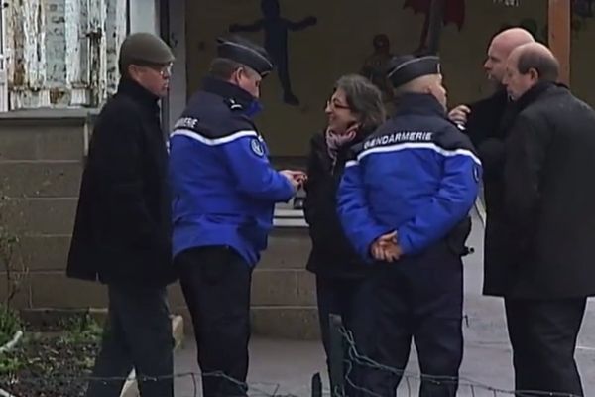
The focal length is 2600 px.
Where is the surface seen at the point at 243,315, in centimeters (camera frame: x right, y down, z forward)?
(-22, 49, 1081)

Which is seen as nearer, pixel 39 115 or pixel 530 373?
pixel 530 373

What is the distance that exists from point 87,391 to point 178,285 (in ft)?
14.4

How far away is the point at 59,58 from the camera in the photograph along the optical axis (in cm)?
1964

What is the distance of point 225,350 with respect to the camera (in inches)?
424

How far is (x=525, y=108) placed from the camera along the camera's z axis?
10.5 metres

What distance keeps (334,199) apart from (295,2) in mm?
29331

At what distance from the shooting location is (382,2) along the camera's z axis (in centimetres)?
4053

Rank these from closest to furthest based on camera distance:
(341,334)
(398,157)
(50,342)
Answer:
1. (341,334)
2. (398,157)
3. (50,342)

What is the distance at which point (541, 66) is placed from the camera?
10.6m

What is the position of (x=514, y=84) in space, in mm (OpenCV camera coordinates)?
(893, -468, 10703)

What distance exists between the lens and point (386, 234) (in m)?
10.2

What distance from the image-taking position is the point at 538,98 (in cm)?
1056

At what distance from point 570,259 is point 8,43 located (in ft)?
26.8

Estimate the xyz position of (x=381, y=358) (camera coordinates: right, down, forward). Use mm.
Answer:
(338, 646, 10484)

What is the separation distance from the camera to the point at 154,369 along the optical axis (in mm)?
10883

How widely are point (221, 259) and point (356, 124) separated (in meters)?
0.89

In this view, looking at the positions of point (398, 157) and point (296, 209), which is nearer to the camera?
point (398, 157)

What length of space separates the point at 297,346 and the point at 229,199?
4544 millimetres

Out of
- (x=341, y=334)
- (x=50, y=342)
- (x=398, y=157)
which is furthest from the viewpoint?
(x=50, y=342)

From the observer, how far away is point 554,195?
10.4 meters

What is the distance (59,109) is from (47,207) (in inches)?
65.5
